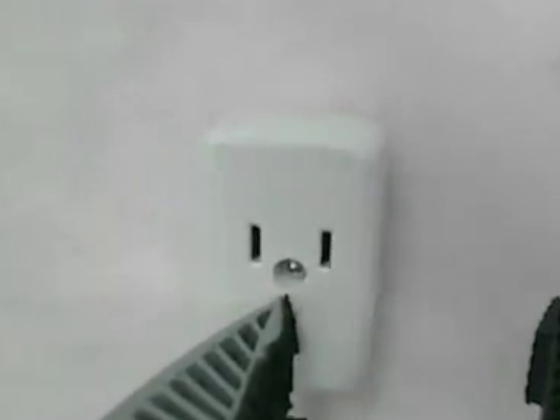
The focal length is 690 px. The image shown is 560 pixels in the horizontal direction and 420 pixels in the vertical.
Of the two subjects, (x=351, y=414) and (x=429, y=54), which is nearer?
(x=429, y=54)

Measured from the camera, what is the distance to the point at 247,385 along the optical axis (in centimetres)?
10.5

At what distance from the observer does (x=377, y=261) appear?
13.7cm

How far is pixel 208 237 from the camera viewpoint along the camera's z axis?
13.9cm

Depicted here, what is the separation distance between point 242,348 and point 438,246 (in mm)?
46

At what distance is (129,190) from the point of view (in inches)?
5.53

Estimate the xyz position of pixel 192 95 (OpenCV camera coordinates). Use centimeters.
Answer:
(-1.7, -2.2, 13.3)

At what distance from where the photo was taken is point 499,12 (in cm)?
12.1

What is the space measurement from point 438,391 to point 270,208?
54mm

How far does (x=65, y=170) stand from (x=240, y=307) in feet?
0.146

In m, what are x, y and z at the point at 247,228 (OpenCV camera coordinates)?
(-0.006, 0.004, 0.136)

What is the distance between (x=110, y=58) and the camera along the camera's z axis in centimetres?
13.3

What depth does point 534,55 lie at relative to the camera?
0.122m

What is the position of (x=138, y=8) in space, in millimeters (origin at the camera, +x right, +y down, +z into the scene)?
(-26, -37, 129)

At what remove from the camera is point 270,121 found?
13.2 centimetres

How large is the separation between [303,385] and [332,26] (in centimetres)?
7.4

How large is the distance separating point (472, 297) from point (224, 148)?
0.058 metres

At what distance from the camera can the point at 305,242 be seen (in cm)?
13.5

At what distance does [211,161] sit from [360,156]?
0.028m
